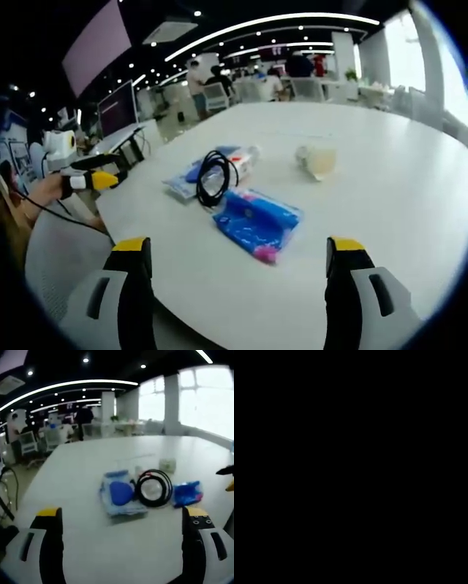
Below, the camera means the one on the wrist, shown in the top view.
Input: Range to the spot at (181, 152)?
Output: 56.4 centimetres
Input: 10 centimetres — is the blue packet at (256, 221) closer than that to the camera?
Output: no
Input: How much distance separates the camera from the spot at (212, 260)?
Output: 20.1 centimetres
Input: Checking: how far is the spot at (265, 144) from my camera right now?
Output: 47.3 centimetres
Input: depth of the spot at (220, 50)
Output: 436.4 centimetres
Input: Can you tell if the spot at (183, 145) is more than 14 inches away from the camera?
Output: yes
